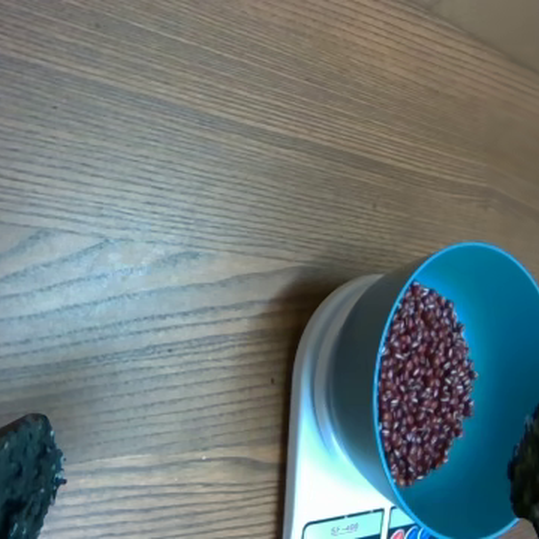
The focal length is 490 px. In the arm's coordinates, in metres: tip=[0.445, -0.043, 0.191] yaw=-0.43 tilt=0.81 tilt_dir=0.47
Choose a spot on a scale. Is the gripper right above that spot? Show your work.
Scale: pixel (336, 508)
Going straight down, the gripper lands at: (89, 377)
Error right in the image ≈ 0.150 m
Error up in the image ≈ -0.085 m
Image right, in the arm's axes = (cos(yaw), sin(yaw)) = (cos(-0.43), sin(-0.43)) = (0.909, -0.417)
Image up, in the arm's axes = (-sin(yaw), cos(yaw)) = (0.417, 0.909)
Move = error right × image right + error up × image up = 0.150 × (0.909, -0.417) + (-0.085) × (0.417, 0.909) = (0.101, -0.140) m
Goal = tip + move = (0.445, -0.043) + (0.101, -0.140) = (0.546, -0.183) m
Distance to move = √(0.101² + (-0.140)²) = 0.173 m
Lined up (within 0.02 m)? 0.173 ≥ 0.02, so no
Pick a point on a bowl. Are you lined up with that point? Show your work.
Bowl: pixel (455, 502)
Going straight down, the gripper lands at: (89, 377)
Error right in the image ≈ 0.204 m
Error up in the image ≈ -0.077 m
Image right, in the arm's axes = (cos(yaw), sin(yaw)) = (cos(-0.43), sin(-0.43)) = (0.909, -0.417)
Image up, in the arm's axes = (-sin(yaw), cos(yaw)) = (0.417, 0.909)
Move = error right × image right + error up × image up = 0.204 × (0.909, -0.417) + (-0.077) × (0.417, 0.909) = (0.153, -0.155) m
Goal = tip + move = (0.445, -0.043) + (0.153, -0.155) = (0.598, -0.198) m
Distance to move = √(0.153² + (-0.155)²) = 0.218 m
Lined up (within 0.02 m)? 0.218 ≥ 0.02, so no
